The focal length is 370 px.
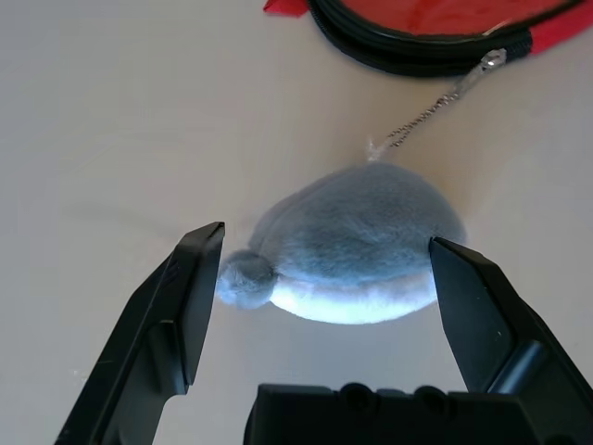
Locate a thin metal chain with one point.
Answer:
(428, 110)

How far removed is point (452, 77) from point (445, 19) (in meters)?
0.031

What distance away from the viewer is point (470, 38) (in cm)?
19.1

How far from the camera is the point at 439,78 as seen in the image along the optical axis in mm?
199

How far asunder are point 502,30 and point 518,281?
5.03 inches

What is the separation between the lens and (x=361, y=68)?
216mm

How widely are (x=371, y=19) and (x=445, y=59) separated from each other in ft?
0.158

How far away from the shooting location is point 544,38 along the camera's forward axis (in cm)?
18.3

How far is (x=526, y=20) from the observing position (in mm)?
183

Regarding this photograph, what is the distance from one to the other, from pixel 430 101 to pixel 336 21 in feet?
0.238

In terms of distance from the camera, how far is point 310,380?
0.633 feet

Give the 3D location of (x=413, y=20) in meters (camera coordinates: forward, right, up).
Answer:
(0.200, 0.065, 0.113)

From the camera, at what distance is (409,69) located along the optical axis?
0.205 metres

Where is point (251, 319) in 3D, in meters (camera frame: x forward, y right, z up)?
(0.213, -0.026, -0.055)

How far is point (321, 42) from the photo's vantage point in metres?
0.226
